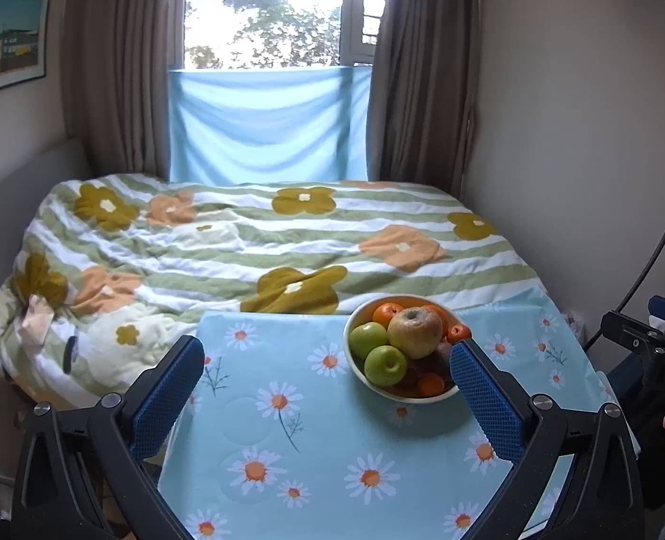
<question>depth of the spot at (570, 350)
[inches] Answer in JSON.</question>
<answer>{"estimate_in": 16}</answer>
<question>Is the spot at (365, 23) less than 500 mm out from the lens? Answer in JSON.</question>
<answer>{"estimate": false}</answer>
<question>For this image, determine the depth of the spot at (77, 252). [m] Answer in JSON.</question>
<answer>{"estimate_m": 0.72}</answer>
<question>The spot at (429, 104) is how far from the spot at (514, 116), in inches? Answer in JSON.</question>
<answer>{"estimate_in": 18}</answer>
